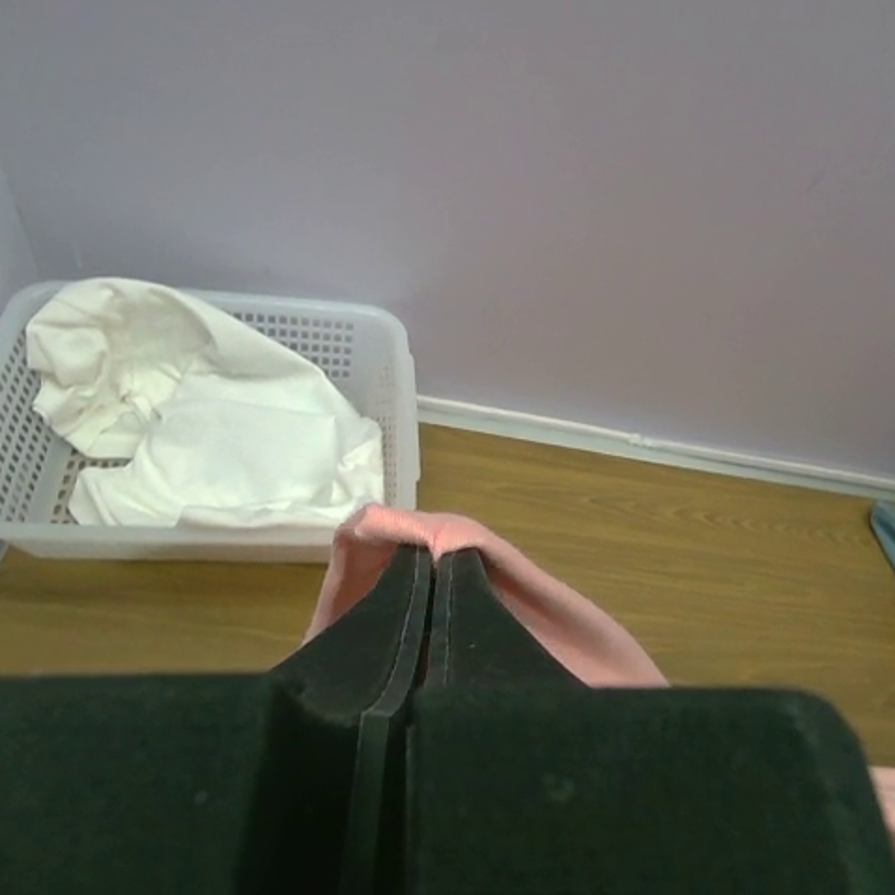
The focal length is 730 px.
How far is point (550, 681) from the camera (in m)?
0.077
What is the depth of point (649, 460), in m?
0.804
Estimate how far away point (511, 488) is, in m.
0.742
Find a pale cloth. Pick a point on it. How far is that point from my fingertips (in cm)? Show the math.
Where the fingertips would meet: pixel (440, 549), depth: about 14.9 cm
Pale cloth: pixel (236, 434), depth: about 66.9 cm
Forward = object depth - fingertip depth = 66.9 - 14.9 = 52.0 cm
Right of the fingertips: about -20.9 cm
Down from the fingertips: about -4.0 cm
Straight-line distance = sqrt(forward^2 + right^2 + down^2) = sqrt(52.0^2 + (-20.9)^2 + (-4.0)^2) = 56.2 cm
